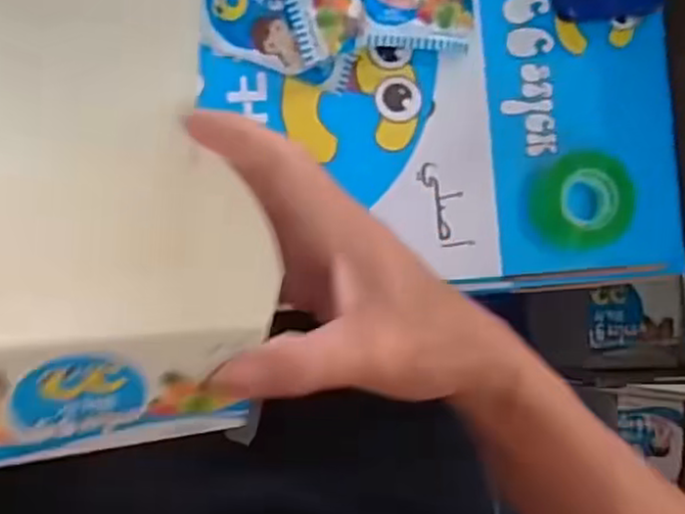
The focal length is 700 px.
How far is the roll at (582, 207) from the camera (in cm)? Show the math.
Opposite edges: (526, 200), (636, 200)
Real size ≈ 6.3 cm
Size in pixels = 636 - 526 = 110 px
Depth = focal length × real size / size in pixels = 700 × 6.3 / 110 = 40.1 cm
